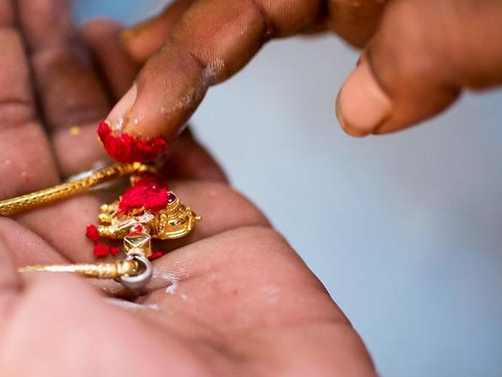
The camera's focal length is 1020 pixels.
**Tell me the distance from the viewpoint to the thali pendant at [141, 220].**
0.21 m

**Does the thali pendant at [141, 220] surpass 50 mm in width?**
No

